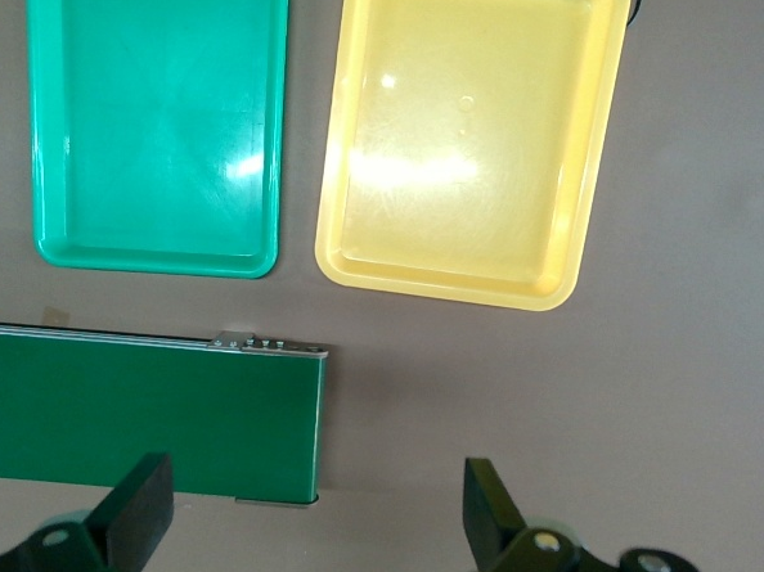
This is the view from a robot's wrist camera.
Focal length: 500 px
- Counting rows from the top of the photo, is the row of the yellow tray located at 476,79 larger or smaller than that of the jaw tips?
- smaller
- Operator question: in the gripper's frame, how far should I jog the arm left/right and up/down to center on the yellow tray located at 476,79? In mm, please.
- right by 135 mm; up by 228 mm
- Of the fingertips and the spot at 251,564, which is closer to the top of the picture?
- the fingertips
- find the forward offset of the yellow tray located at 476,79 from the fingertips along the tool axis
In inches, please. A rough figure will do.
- 14 in
